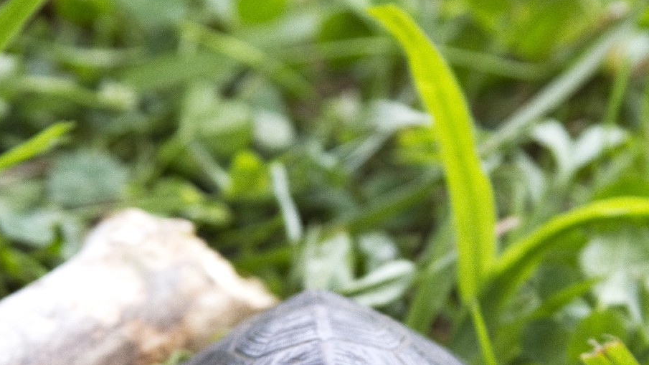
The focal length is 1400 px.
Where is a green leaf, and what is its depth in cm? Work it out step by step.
Position in the image: (452, 149)
Edges: (394, 5), (477, 293)
Span in the image = sqrt((477 - 394)^2 + (293 - 5)^2) = 300 px
Actual span: about 5.7 cm
Distance = focal length * actual span / span in the image = 1400 * 5.7 / 300 = 26.6 cm
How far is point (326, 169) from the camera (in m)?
0.309
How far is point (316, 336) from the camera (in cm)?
22.8
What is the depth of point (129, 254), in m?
0.268
